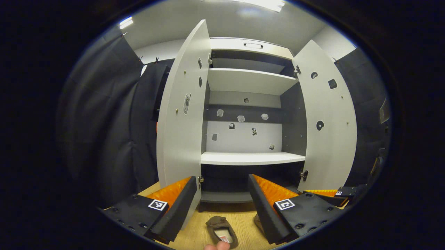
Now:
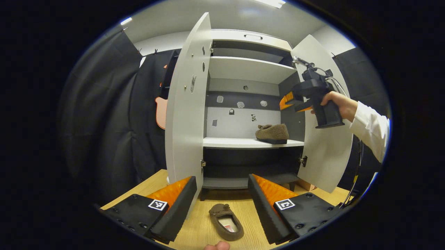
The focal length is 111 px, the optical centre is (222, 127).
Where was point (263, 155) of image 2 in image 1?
[263, 171]
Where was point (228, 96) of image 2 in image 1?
[229, 110]
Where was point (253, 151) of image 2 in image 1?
[252, 167]
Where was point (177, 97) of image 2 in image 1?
[166, 123]
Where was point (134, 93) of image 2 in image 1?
[135, 103]
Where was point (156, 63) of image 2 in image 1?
[157, 72]
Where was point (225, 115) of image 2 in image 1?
[225, 130]
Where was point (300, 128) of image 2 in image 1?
[302, 142]
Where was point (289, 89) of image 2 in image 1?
[291, 100]
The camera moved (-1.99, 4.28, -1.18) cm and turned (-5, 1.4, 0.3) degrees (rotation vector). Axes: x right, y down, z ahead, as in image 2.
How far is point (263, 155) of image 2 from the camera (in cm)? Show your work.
Match in image 1: (263, 171)
Lens distortion: too large to triangulate
Depth: about 77.4 cm
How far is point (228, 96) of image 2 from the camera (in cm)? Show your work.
Match in image 1: (229, 110)
Lens distortion: too large to triangulate
Depth: about 79.7 cm
